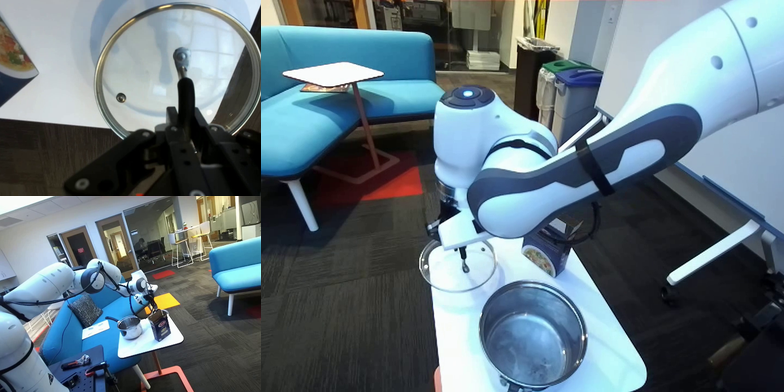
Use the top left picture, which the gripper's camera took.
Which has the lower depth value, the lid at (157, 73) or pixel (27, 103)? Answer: The lid at (157, 73).
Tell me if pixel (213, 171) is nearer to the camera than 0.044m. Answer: No.
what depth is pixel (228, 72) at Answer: 0.207m.
